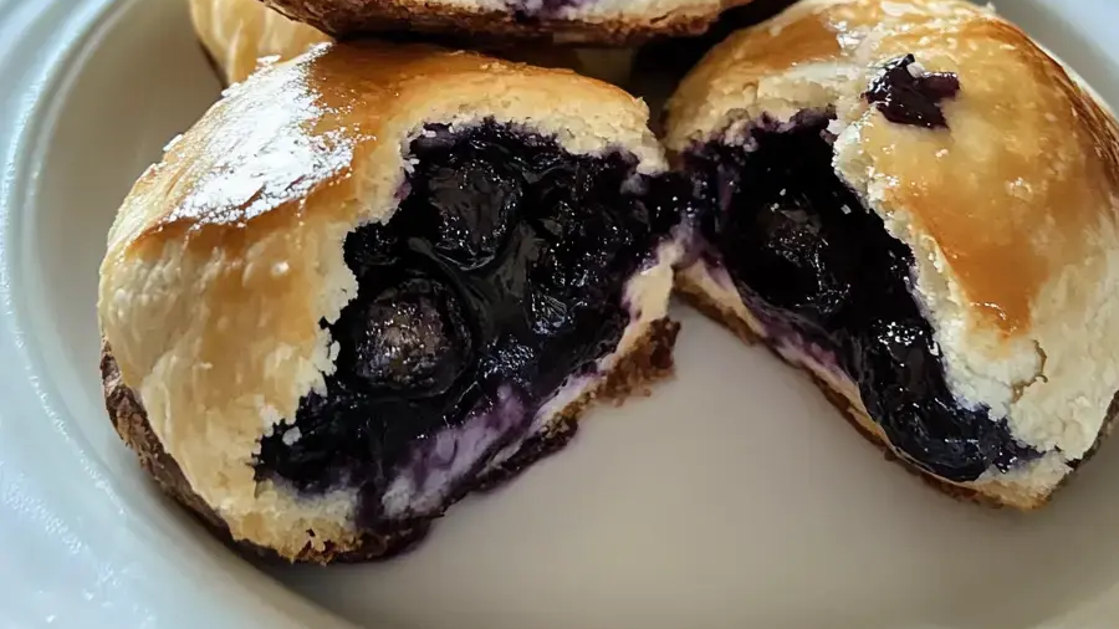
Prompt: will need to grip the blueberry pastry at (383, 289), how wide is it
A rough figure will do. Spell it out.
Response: Seven centimetres.

